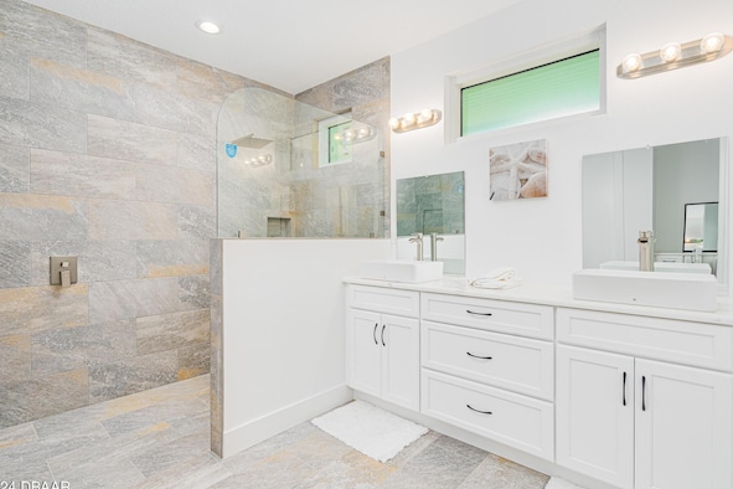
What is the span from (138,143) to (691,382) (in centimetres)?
344

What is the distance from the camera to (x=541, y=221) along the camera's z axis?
2.46 m

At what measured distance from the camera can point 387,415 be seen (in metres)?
2.55

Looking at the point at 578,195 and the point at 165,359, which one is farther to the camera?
the point at 165,359

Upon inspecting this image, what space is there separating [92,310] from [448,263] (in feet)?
8.02

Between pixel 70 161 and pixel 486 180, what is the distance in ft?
8.90

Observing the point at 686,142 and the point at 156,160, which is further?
the point at 156,160

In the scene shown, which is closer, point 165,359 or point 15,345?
point 15,345

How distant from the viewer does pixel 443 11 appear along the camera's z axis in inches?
104

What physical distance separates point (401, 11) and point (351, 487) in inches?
109

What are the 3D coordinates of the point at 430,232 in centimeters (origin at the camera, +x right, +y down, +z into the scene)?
(48, -9, 298)

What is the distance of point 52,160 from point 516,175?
2.91 meters

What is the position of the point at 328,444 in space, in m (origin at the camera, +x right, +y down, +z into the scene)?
(-0.21, 1.11, 2.23)

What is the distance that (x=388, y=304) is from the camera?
8.21 ft

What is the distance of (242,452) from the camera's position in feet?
7.11

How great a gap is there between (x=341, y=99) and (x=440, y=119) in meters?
1.09

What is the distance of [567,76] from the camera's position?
2473mm

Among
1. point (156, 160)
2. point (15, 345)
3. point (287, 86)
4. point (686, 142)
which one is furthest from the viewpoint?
point (287, 86)

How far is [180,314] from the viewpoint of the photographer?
3164 millimetres

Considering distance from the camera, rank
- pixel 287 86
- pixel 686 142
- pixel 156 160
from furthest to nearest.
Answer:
1. pixel 287 86
2. pixel 156 160
3. pixel 686 142

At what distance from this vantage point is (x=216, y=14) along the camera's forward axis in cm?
263

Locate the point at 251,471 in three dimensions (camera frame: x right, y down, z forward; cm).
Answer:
(-57, 113, 201)

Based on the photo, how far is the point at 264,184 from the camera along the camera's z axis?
2530 mm
